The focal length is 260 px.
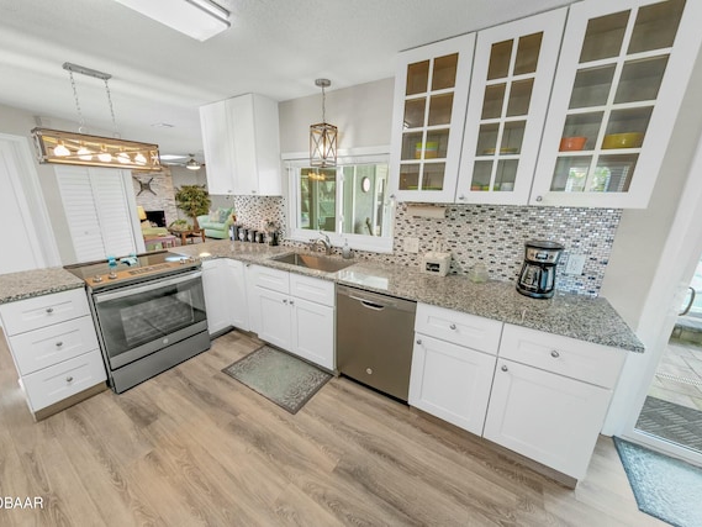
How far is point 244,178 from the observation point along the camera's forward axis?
275 centimetres

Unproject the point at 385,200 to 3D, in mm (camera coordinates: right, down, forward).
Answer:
(322, -623, 2616)

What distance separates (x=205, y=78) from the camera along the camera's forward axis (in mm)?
2111

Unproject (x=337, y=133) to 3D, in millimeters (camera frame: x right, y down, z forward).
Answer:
(-145, -1209, 2441)

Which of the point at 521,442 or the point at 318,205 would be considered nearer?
the point at 521,442

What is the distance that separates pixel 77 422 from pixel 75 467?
40cm

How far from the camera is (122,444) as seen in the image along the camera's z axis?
158 centimetres

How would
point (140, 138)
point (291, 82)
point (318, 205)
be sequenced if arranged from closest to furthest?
point (291, 82) → point (318, 205) → point (140, 138)

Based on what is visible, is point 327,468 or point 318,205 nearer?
point 327,468

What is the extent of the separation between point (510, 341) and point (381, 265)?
1143 mm

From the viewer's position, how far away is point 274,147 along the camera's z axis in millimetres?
2767

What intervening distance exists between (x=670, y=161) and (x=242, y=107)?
314 cm

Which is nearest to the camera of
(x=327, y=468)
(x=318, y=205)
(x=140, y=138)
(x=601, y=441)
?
(x=327, y=468)

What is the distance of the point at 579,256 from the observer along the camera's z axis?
172 centimetres

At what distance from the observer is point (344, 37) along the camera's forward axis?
159cm

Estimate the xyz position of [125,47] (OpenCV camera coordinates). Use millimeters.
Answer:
(-1457, -1384, 1599)

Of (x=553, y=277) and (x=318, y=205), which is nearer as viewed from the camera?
(x=553, y=277)

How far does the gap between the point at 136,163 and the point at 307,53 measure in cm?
155

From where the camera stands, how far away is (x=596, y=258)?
5.57ft

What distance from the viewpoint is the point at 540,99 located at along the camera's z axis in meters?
1.45

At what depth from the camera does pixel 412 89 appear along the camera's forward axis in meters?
1.77

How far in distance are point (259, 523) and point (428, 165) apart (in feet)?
7.38

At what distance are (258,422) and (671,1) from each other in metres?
3.07
